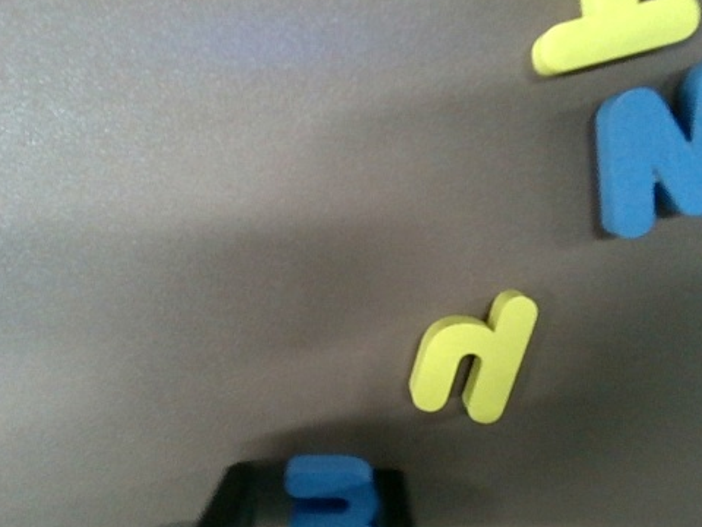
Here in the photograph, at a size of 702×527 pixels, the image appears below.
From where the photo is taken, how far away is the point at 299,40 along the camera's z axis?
0.127 m

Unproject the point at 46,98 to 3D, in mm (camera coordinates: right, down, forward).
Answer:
(-69, -37, 130)

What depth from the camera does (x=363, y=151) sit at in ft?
0.432

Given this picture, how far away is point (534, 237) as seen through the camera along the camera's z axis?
136 mm

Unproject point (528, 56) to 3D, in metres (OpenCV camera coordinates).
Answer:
(0.039, -0.045, 0.127)

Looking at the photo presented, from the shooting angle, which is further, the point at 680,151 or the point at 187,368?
the point at 187,368

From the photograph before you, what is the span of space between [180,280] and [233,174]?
0.096ft

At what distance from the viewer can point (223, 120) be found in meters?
0.131

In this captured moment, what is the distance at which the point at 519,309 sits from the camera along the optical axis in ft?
0.432

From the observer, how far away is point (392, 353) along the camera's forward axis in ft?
0.468

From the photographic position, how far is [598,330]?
0.140 metres

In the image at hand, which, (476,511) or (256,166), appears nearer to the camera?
(256,166)

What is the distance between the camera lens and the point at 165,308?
141 millimetres

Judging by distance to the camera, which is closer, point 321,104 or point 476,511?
point 321,104

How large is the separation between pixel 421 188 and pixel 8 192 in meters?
0.098

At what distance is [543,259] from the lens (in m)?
0.137

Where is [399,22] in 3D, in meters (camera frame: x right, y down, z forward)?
(0.011, -0.052, 0.126)

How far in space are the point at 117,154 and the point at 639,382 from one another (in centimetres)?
14.0

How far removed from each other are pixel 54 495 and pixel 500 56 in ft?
0.534

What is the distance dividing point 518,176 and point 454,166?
0.015 metres

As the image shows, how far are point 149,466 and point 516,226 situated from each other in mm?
116
